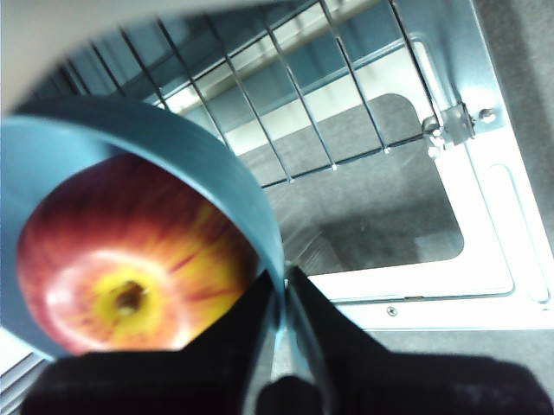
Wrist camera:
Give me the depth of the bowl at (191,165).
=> 10.2cm
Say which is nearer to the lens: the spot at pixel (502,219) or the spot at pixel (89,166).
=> The spot at pixel (89,166)
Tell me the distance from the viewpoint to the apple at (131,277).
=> 11.5cm
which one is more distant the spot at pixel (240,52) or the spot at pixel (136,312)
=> The spot at pixel (240,52)
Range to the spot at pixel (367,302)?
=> 28.5cm
